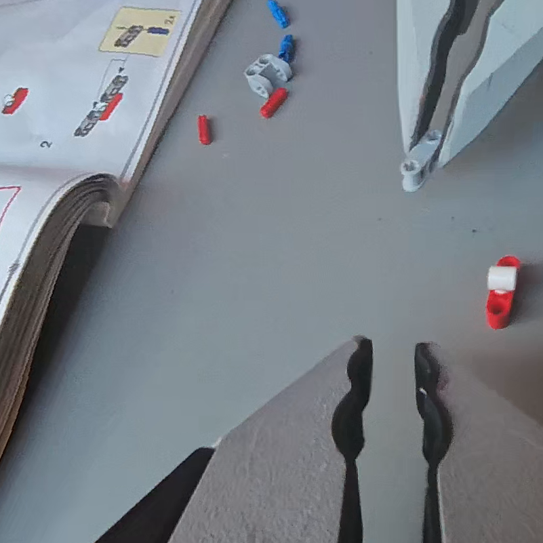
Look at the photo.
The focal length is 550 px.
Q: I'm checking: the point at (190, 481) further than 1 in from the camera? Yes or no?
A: yes
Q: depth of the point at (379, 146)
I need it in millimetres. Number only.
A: 235
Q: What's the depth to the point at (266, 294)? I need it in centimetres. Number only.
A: 21.3
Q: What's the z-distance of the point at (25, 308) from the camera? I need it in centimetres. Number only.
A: 22.9
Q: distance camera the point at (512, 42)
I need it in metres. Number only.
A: 0.173
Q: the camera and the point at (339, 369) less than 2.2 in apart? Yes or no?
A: no
